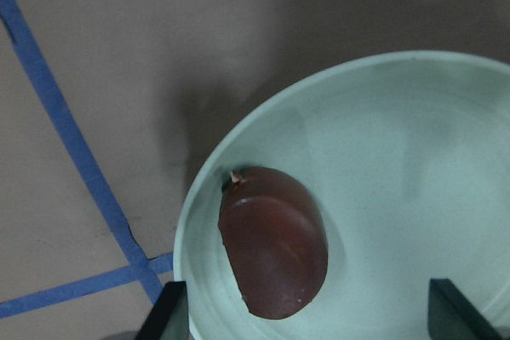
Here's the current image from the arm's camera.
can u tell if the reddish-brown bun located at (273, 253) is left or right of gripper left
